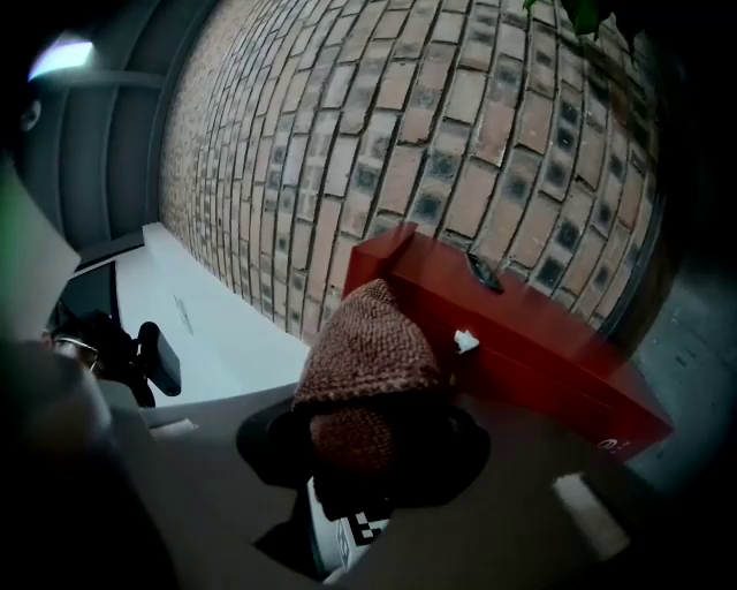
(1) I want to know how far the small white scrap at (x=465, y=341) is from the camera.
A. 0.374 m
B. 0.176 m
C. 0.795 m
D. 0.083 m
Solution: D.
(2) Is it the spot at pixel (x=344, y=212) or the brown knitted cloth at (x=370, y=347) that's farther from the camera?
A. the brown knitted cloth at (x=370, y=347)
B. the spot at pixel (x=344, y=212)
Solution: B.
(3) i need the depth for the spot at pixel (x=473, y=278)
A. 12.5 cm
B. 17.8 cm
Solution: A.
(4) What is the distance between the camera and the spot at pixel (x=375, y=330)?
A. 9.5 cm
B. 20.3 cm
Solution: A.
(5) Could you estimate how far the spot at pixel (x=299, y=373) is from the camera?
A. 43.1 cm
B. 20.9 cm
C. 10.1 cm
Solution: A.
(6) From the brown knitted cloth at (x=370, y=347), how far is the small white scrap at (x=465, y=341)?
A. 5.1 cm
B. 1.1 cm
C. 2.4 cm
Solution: A.
